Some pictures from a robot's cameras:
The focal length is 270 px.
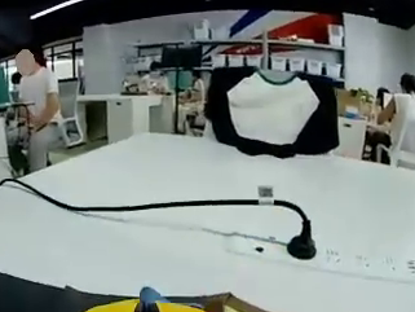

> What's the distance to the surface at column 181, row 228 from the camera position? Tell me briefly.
Approximately 0.34 metres.
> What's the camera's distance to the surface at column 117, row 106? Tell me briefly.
It's roughly 3.24 metres from the lens.
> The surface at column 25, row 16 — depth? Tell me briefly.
It's roughly 1.49 metres from the lens.
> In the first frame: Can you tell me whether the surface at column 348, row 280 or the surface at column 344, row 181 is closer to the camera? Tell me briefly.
The surface at column 348, row 280 is nearer.
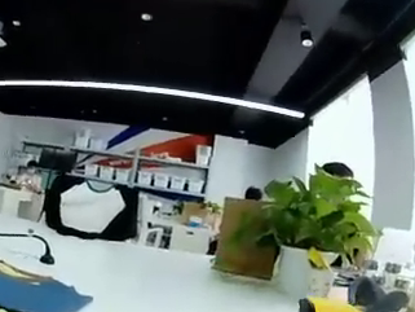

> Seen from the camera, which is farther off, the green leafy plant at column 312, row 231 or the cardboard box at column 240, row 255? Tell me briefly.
the cardboard box
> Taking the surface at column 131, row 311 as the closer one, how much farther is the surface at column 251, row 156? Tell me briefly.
Around 5.27 metres, I think.
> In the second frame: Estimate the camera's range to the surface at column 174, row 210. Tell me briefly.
The surface at column 174, row 210 sits about 3.48 metres away.
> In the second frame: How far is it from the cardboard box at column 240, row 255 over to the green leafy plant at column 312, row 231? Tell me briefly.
roughly 0.30 metres
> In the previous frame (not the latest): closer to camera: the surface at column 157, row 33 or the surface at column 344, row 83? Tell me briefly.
the surface at column 344, row 83
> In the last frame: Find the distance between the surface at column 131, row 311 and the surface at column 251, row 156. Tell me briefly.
That's roughly 5.38 metres.
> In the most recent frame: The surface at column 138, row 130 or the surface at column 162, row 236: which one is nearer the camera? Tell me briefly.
I'd say the surface at column 162, row 236.
